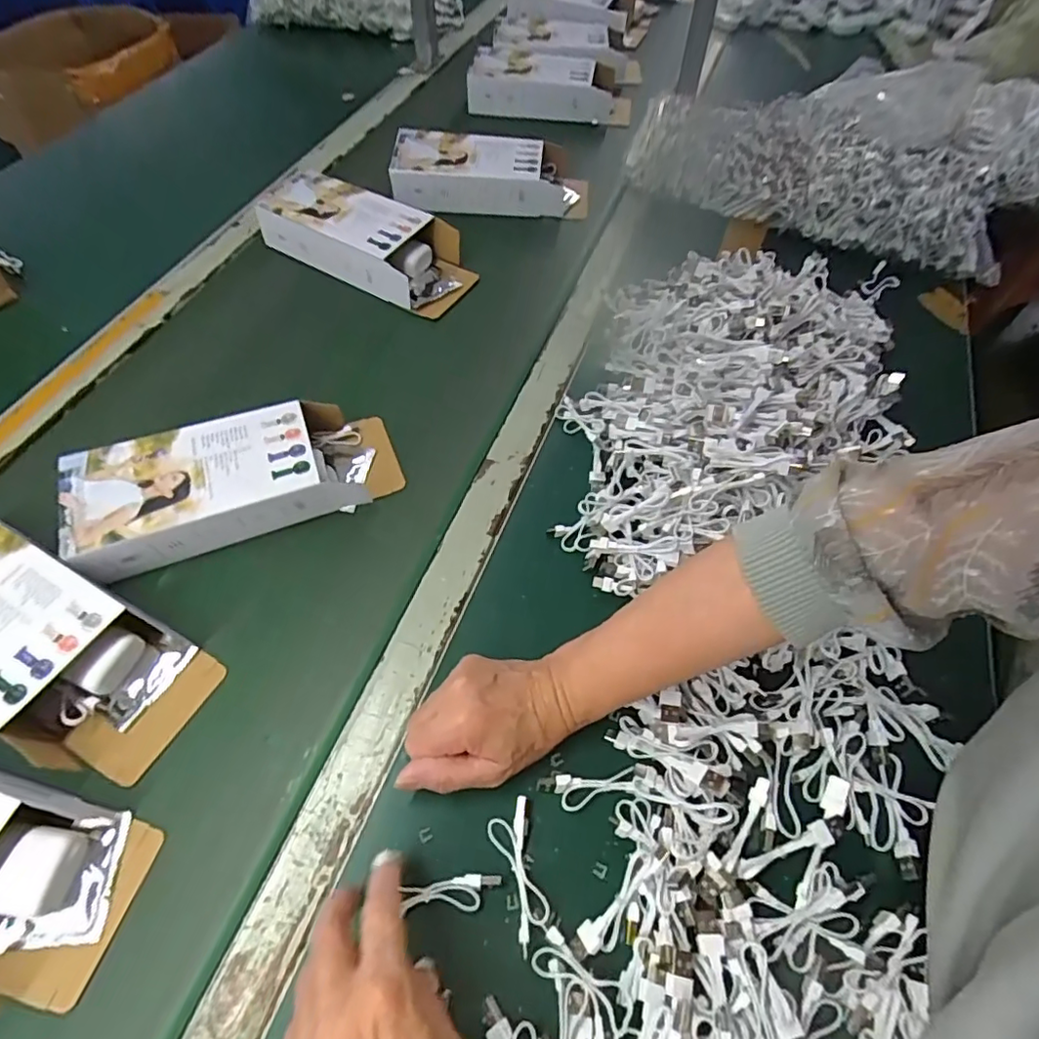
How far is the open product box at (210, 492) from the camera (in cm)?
48.1
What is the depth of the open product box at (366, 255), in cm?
66.8
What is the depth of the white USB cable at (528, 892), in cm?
34.6
